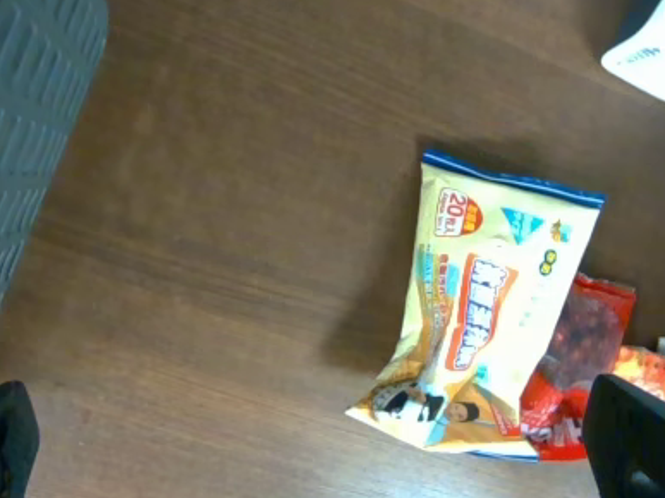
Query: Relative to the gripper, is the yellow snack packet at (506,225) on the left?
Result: No.
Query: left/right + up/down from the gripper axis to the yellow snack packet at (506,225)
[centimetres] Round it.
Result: right by 14 and down by 12
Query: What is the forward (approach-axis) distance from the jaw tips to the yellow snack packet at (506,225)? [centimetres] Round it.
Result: 30
